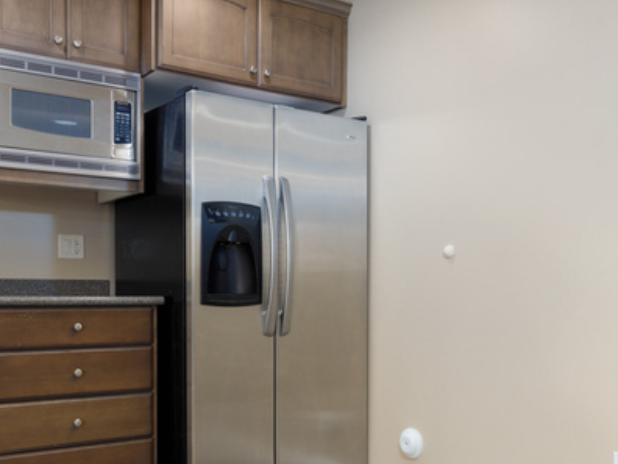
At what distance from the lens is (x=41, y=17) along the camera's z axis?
3078mm

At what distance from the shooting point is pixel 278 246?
10.6 ft

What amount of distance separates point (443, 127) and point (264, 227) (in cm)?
85

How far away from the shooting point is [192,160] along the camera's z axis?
3070 millimetres

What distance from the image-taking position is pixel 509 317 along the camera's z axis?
113 inches

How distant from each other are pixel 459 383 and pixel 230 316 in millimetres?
968

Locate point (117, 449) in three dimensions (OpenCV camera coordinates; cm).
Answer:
(-75, 86, 301)

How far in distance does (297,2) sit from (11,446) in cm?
225

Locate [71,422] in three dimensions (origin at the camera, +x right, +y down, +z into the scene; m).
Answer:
(-0.90, 0.72, 2.91)

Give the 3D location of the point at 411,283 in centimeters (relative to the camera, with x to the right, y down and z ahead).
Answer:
(45, 23, 335)

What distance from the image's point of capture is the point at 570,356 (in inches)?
104

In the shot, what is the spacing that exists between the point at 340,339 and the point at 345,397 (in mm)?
263

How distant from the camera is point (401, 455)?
3320 mm

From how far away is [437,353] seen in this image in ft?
10.5

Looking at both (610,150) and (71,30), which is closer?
(610,150)

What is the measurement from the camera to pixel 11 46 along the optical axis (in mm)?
3014

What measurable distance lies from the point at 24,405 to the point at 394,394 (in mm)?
1530

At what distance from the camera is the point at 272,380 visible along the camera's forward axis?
3.20 m

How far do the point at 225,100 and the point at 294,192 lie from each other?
1.54 feet

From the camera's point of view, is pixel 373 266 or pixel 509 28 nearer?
pixel 509 28
